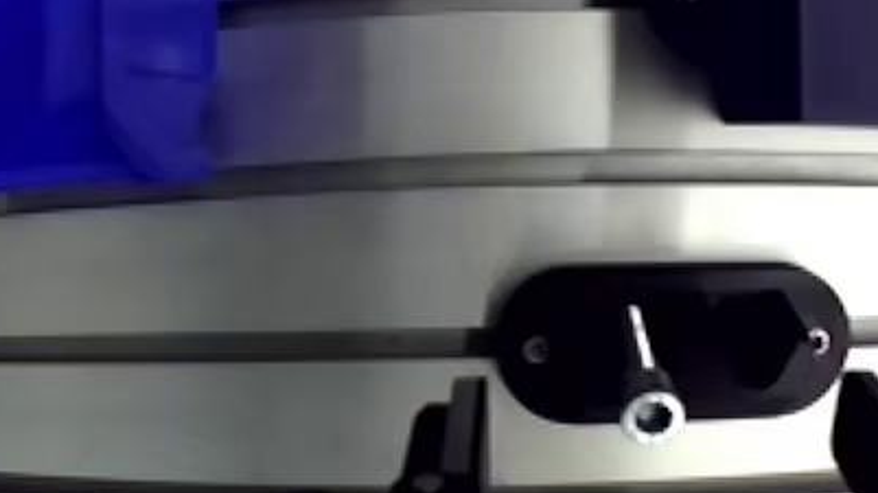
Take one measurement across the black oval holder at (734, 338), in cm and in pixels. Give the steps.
Physical size ≈ 10.7 cm
Opposite edges: (487, 344), (850, 344)
Apparent size = 850 − 487 = 363 px
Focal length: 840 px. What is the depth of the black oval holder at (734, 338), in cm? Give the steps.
Depth = focal length × physical size / apparent size = 840 × 10.7 / 363 = 24.8 cm
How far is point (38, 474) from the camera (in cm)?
25.5
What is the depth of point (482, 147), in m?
0.23
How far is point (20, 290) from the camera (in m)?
0.24
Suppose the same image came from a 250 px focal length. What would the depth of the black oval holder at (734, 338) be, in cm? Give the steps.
Depth = focal length × physical size / apparent size = 250 × 10.7 / 363 = 7.4 cm
